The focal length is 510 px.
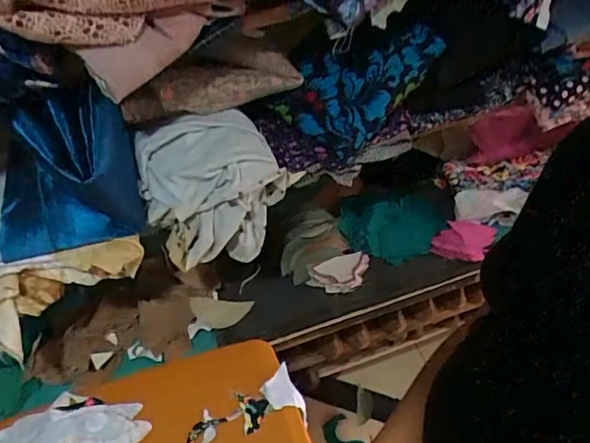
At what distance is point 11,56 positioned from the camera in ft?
1.76

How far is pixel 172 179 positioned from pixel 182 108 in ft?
0.36

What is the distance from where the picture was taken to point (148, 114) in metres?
0.69

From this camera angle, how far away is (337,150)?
0.71 m

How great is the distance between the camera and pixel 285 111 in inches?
30.18

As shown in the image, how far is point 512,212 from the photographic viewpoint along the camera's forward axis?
966mm

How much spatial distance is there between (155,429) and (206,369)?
0.317 ft

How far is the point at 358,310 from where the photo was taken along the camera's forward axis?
0.89 meters

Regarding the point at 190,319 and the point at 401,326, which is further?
the point at 401,326

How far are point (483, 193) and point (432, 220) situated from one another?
0.353ft

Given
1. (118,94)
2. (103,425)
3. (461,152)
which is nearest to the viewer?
(118,94)

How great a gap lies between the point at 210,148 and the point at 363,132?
0.21 metres

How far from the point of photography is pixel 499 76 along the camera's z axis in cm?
78.9

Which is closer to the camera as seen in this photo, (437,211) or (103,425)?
(103,425)

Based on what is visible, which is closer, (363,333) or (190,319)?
(190,319)

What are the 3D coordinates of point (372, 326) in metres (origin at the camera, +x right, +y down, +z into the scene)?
(0.159, 0.217, 1.053)

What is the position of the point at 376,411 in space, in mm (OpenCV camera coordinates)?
(222, 515, 1384)

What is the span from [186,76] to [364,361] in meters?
0.89

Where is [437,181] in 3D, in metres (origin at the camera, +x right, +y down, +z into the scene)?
(0.298, -0.084, 1.068)

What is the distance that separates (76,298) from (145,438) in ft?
1.11

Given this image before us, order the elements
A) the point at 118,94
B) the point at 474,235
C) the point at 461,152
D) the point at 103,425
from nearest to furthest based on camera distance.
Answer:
1. the point at 118,94
2. the point at 103,425
3. the point at 474,235
4. the point at 461,152

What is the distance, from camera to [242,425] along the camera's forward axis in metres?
0.64

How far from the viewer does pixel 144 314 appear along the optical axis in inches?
35.22
